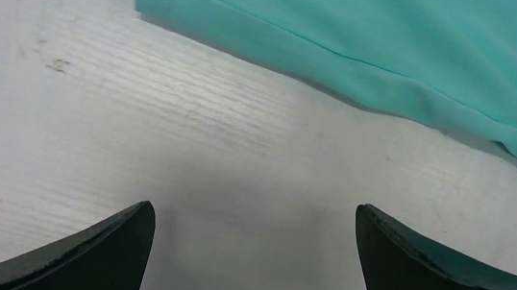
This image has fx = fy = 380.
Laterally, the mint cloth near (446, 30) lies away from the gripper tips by 3.8 inches to the right.
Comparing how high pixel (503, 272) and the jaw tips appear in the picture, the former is lower.
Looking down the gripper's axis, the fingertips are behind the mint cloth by 3.9 inches.
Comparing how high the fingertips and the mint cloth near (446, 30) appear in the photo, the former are lower.
